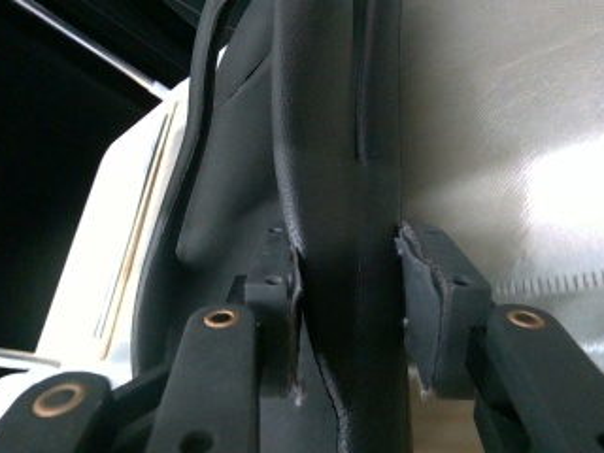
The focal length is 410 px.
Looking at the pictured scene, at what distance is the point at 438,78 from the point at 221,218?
0.106m

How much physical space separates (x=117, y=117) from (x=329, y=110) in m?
1.558

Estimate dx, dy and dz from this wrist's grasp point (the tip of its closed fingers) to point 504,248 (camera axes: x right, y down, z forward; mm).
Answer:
(51, 0, 14)

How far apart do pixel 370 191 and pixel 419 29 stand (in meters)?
0.127

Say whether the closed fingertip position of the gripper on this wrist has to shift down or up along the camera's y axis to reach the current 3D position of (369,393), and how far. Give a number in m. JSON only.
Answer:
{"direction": "down", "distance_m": 0.029}

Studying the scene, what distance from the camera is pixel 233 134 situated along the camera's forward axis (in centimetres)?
14.9

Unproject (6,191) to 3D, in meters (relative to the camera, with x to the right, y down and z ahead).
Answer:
(-0.786, -0.093, 1.109)

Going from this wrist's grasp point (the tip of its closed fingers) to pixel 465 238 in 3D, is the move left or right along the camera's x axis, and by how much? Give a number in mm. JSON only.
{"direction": "right", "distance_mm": 43}

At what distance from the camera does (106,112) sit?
4.695ft

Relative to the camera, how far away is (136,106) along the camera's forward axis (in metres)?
1.526

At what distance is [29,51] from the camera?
1.287 metres

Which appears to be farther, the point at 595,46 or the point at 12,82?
the point at 12,82

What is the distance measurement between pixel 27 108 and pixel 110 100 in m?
0.281

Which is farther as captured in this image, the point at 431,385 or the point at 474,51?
the point at 474,51

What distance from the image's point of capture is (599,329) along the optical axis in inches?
3.94

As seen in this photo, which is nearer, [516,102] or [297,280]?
[297,280]

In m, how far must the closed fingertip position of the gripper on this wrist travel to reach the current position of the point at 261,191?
0.041

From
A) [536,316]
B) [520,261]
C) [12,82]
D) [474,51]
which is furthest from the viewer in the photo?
[12,82]

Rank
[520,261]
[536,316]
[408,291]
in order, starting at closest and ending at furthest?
1. [536,316]
2. [408,291]
3. [520,261]

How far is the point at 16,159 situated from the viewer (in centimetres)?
115.6

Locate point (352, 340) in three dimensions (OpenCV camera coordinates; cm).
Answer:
(1.1, 2.5, 8.8)

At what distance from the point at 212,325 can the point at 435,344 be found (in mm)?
41

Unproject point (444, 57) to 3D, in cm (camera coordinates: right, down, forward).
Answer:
(6.0, -7.1, 17.0)

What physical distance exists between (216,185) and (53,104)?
141.4 centimetres

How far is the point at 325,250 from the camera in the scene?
0.296ft

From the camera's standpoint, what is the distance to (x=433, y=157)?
15.7 cm

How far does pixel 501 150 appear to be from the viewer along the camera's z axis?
137 mm
